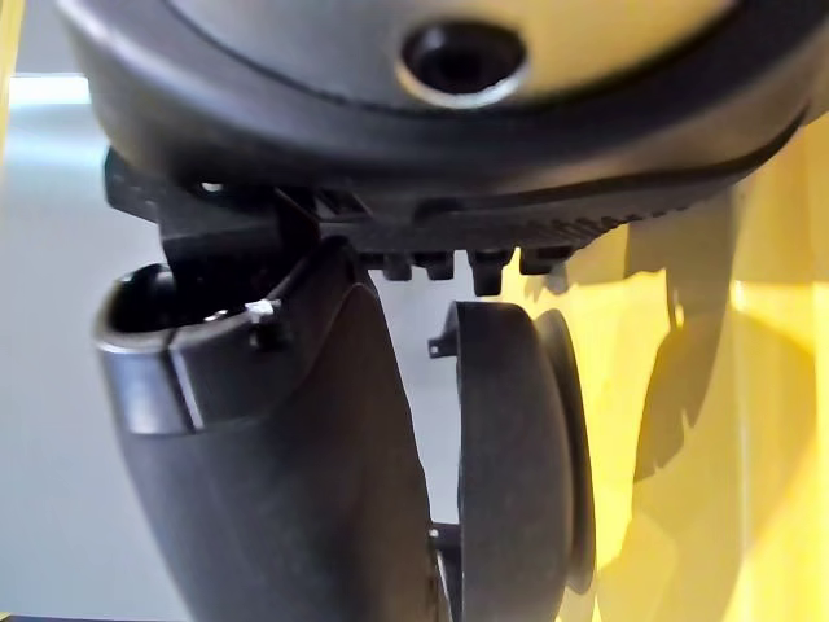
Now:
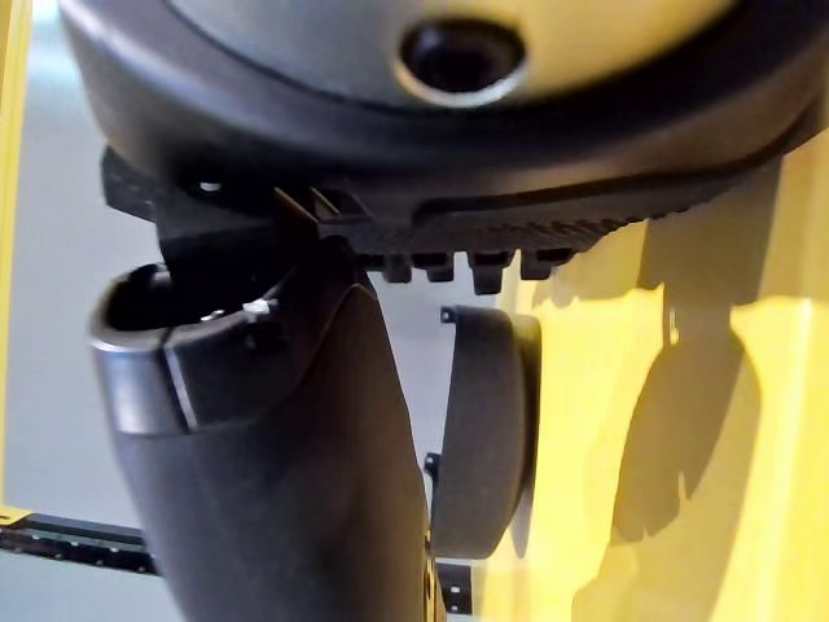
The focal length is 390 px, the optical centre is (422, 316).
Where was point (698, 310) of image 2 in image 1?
moved
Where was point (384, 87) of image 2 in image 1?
on the gripper
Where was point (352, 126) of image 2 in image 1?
moved
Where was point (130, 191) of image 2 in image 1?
on the gripper
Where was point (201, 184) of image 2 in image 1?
on the gripper
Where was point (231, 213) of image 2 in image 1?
on the gripper
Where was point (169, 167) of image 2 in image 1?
on the gripper
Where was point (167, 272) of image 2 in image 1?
on the gripper
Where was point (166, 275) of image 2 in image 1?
on the gripper
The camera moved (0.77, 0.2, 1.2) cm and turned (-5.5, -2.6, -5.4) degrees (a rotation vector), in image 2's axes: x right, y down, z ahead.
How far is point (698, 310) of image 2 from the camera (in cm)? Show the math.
In image 1: it moved, so can't triangulate
Depth ~ 6.7 cm
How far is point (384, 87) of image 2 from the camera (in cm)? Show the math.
In image 1: it moves with the camera, so can't triangulate
Depth ~ 5.0 cm
